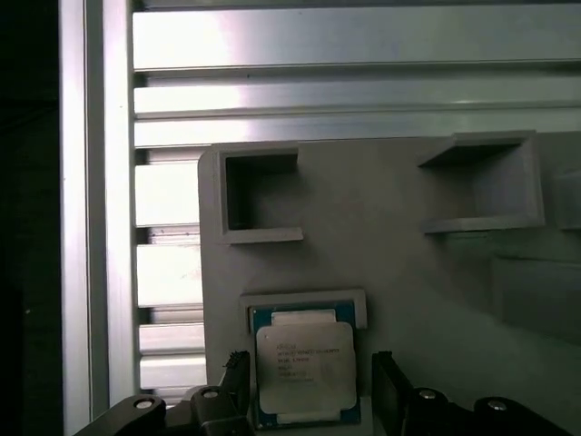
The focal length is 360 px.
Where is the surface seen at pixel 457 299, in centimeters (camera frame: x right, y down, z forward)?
(8.2, 3.7, 17.5)

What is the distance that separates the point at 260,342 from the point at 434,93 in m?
0.151

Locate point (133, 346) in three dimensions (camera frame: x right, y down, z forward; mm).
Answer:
(-77, 61, 177)

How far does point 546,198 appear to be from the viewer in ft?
0.583

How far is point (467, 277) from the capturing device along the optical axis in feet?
0.574

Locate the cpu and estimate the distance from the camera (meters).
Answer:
(304, 368), 0.156 meters

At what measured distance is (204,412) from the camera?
101 millimetres

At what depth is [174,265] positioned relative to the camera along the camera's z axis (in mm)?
179

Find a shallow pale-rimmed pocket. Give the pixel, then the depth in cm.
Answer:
(359, 304), 16.1 cm

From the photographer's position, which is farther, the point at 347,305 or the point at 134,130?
the point at 134,130

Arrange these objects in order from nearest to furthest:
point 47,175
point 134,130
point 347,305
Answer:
point 347,305 → point 134,130 → point 47,175

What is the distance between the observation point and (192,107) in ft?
0.601

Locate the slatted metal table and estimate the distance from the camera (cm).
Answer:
[168, 195], 18.0 cm

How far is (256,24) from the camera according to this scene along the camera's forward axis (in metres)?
0.184

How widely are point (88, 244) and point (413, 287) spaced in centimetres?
16.2

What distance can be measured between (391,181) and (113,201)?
0.139m

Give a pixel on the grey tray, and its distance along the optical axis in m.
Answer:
(390,262), 0.175 m

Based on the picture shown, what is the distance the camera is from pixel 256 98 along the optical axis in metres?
0.184

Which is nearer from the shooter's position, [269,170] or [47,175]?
[269,170]

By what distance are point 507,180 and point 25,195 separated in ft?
3.888

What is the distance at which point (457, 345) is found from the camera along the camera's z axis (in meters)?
0.174
